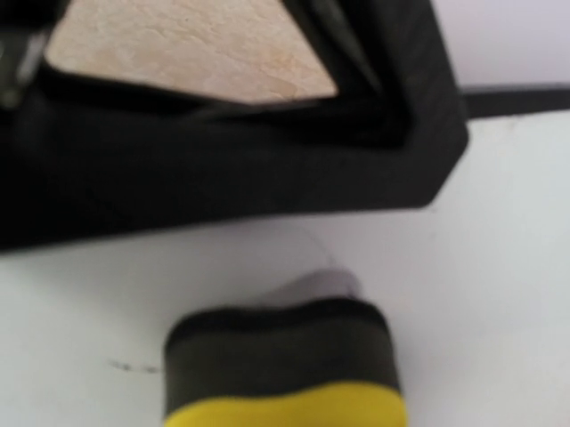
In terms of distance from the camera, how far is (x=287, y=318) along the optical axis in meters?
0.069

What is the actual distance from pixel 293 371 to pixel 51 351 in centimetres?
4.2

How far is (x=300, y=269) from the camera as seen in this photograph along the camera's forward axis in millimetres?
79

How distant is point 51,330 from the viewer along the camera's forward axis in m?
0.068

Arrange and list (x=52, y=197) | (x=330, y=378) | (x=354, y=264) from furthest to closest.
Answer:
(x=354, y=264)
(x=330, y=378)
(x=52, y=197)

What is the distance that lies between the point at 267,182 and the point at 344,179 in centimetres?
1.3

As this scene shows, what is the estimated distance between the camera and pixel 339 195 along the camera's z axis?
0.062 meters

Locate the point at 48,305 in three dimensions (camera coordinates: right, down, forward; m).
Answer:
(-0.036, 0.014, 0.065)

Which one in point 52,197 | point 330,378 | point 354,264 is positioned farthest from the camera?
point 354,264

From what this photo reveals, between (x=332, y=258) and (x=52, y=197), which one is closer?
(x=52, y=197)

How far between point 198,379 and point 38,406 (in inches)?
1.51

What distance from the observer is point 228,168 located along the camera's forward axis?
4.9 centimetres

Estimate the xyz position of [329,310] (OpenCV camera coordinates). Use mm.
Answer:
(8, 15, 70)

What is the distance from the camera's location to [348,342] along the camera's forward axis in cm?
6.5

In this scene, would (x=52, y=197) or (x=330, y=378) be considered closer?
(x=52, y=197)

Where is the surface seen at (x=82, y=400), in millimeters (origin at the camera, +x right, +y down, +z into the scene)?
(-37, 35, 77)

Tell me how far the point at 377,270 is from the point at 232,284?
29 millimetres

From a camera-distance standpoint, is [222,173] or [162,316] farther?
[162,316]

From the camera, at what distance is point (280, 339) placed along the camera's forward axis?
0.215ft

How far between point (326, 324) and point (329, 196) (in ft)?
0.066

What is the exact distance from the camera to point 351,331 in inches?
2.64

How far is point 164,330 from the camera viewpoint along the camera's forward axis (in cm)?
7.5

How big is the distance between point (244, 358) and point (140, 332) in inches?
0.84
